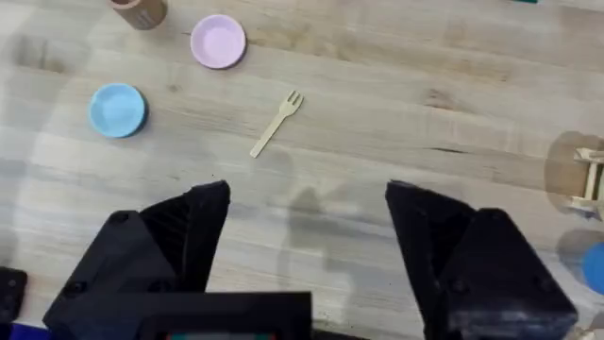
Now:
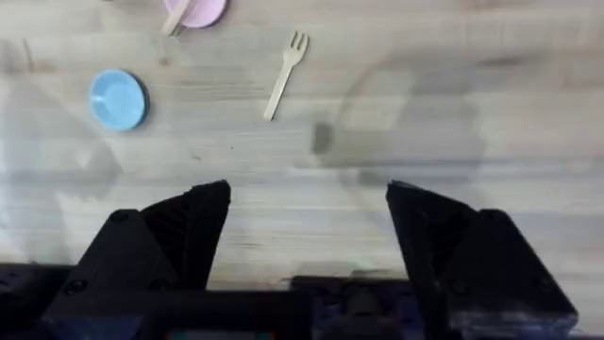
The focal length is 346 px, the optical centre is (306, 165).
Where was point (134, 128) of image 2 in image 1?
[123, 139]
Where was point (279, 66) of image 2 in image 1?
[274, 114]
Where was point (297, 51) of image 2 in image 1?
[292, 106]
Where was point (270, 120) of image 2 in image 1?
[254, 158]
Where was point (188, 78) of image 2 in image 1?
[190, 107]
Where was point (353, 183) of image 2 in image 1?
[316, 229]
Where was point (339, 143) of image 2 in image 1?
[311, 189]
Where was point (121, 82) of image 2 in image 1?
[126, 96]
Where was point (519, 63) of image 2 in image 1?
[463, 154]
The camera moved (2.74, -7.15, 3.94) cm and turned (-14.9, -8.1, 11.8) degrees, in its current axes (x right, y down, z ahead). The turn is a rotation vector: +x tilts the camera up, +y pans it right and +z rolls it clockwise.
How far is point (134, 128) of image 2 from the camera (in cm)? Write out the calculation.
Same point in image 1: (123, 139)
Lens distortion: small
With the camera's turn undone = (123, 139) rotated by (14.9, 8.1, -11.8) degrees = (165, 83)
Parallax in y = 83 - 128 = -45 px
Pixels from centre = 83 - 165 = -82 px
Depth = (focal length * move down - pixels from centre * move ahead) / parallax = (346 * (-7.15) - (-82) * 3.94) / (-45) = (-2473.9 - (-323.08)) / (-45) = -2150.82 / (-45) = 47.8 cm
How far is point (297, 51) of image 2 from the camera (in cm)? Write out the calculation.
Same point in image 1: (292, 106)
Lens distortion: small
With the camera's turn undone = (292, 106) rotated by (14.9, 8.1, -11.8) degrees = (319, 6)
Parallax in y = 6 - 51 = -45 px
Pixels from centre = 6 - 165 = -159 px
Depth = (focal length * move down - pixels from centre * move ahead) / parallax = (346 * (-7.15) - (-159) * 3.94) / (-45) = (-2473.9 - (-626.46)) / (-45) = -1847.44 / (-45) = 41.1 cm
